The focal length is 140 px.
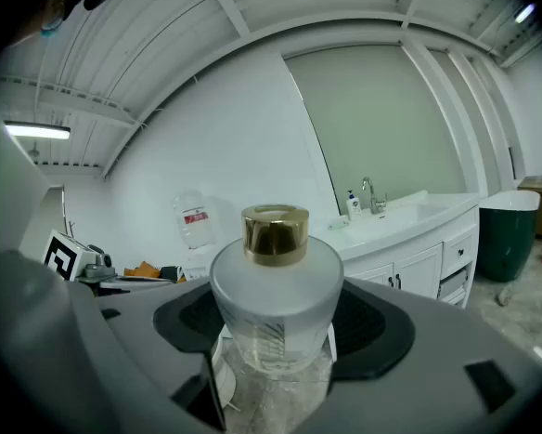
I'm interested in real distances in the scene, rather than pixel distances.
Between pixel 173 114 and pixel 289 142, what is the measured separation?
5.087 ft

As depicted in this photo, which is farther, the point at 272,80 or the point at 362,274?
the point at 272,80

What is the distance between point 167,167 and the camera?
1384 mm

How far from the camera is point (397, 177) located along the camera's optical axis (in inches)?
35.36

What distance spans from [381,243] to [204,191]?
1368 mm

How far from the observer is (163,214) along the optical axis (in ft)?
4.900

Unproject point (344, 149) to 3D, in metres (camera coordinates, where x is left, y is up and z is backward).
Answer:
(-0.606, 0.556, -0.989)

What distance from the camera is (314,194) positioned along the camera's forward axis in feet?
3.224

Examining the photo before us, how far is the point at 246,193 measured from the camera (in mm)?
1131

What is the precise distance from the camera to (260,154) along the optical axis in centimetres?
105.2

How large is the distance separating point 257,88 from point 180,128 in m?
0.964

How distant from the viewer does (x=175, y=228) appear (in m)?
1.452

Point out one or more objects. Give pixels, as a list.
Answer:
- sink counter (417,216)

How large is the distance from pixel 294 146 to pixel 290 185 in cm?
30.1

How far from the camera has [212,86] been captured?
1.092 metres

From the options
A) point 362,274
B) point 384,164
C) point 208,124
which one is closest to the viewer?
point 362,274

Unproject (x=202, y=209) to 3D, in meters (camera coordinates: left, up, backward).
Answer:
(0.573, 0.058, -1.119)

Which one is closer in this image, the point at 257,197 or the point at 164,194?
the point at 257,197
